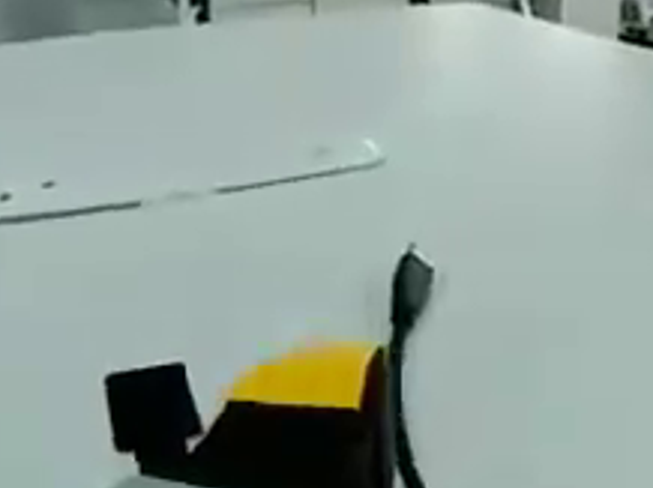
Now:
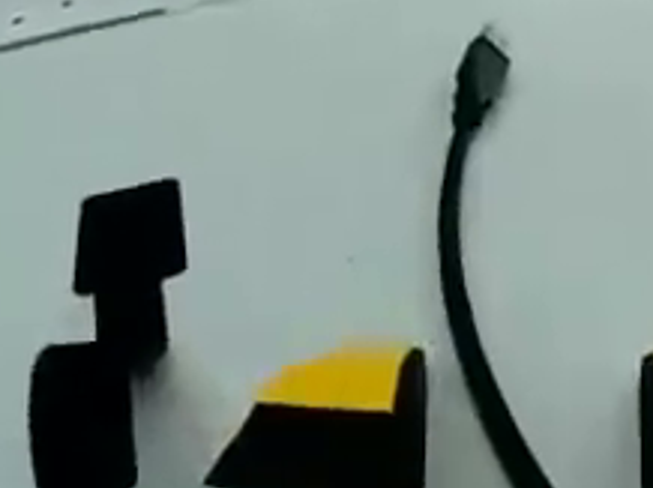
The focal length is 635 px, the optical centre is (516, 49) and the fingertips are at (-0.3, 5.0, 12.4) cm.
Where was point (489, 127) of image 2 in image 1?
[420, 324]
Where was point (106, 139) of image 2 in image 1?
[100, 328]
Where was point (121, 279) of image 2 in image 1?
[153, 441]
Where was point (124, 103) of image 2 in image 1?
[119, 292]
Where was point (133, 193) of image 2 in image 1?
[149, 372]
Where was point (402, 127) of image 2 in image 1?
[345, 324]
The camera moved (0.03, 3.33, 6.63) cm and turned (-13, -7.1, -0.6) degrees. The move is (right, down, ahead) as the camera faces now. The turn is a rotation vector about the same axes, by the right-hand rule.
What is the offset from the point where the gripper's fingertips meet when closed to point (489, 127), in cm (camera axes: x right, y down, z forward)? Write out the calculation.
In image 1: (420, 324)
Lens distortion: too large to triangulate
Estimated depth ≈ 21.2 cm
Right of the camera = (x − centre x) × depth / focal length = (489 − 516) × 21.2 / 635 = -0.9 cm
Down from the camera = (y − centre y) × depth / focal length = (127 − 49) × 21.2 / 635 = 2.6 cm
Offset = (right, down, depth) − fingertips = (-0.9, 2.6, 21.2) − (-0.3, 5.0, 12.4) = (-0.6, -2.4, 8.8) cm
Is that point where the fingertips would close? no
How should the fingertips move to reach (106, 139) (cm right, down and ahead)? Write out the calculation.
In image 1: (100, 328)
Lens distortion: too large to triangulate
Estimated depth ≈ 19.7 cm
Right of the camera ≈ -15.1 cm
Down from the camera ≈ 3.3 cm
Offset = (right, down, depth) − fingertips = (-15.1, 3.3, 19.7) − (-0.3, 5.0, 12.4) = (-14.8, -1.7, 7.3) cm
Is that point where the fingertips would close? no
